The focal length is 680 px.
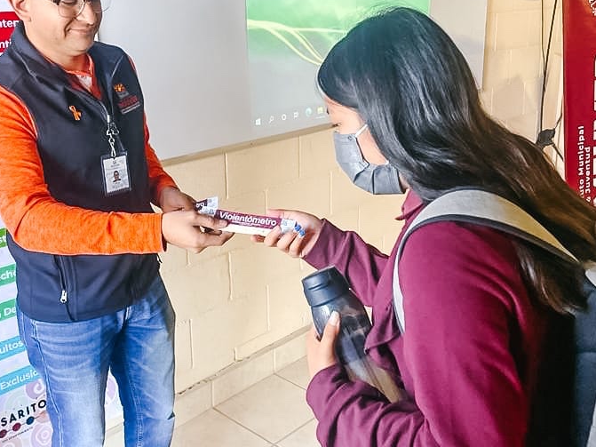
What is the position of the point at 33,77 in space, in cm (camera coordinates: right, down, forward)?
(-52, -28, 128)

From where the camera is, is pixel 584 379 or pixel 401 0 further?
pixel 401 0

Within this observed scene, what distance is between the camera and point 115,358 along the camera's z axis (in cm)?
166

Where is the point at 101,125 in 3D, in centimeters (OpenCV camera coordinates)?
(-41, -21, 140)

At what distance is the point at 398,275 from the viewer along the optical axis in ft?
2.89

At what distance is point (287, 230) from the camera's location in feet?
4.40

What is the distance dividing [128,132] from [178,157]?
61 centimetres

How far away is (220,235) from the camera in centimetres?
136

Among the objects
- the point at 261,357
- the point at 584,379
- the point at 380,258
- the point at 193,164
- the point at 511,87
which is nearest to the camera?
the point at 584,379

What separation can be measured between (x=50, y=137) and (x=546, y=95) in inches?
126

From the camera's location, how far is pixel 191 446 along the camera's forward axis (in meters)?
2.28

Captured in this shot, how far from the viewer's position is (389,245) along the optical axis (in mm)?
3138

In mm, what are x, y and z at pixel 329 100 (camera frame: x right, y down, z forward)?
(50, -194, 1068)

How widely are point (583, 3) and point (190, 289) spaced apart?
2382mm

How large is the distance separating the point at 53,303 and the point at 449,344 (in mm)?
944

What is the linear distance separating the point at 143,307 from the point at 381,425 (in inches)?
33.2

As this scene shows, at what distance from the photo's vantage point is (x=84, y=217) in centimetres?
127

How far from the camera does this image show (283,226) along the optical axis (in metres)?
1.35

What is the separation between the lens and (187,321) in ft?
7.54

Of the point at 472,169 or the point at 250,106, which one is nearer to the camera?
the point at 472,169

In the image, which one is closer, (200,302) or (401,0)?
(200,302)

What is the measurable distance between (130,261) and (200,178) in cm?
72

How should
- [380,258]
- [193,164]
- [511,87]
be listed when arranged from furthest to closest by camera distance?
[511,87], [193,164], [380,258]
